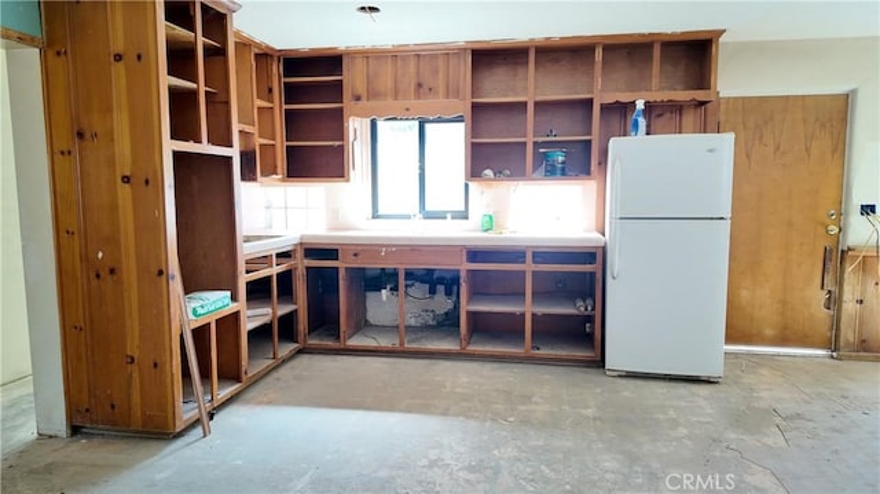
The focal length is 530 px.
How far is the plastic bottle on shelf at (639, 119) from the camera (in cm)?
360.1
